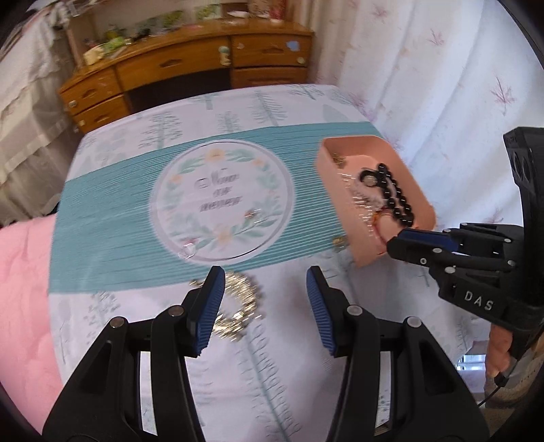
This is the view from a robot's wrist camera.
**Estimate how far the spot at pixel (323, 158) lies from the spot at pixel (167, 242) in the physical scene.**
Approx. 23.1 cm.

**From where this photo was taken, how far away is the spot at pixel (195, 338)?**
Approx. 6.3 cm.

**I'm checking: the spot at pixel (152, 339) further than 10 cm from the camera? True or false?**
False.

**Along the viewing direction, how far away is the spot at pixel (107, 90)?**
Approx. 59.4 cm.

